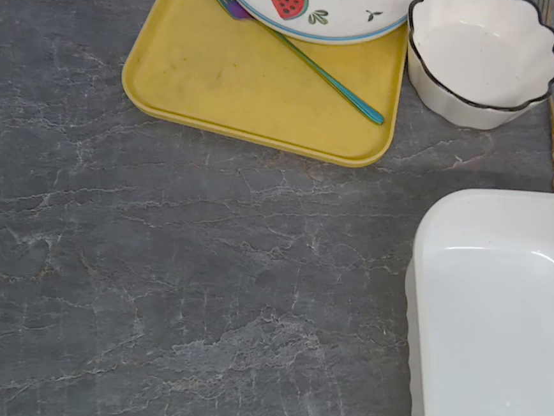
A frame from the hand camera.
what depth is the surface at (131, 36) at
about 40.7 cm

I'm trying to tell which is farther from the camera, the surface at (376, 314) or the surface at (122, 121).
the surface at (122, 121)

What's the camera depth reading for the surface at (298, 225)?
about 33.3 cm

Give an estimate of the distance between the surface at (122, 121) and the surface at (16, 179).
about 8.3 cm

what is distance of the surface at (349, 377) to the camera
about 28.6 cm

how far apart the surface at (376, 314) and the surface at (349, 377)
about 4.7 cm

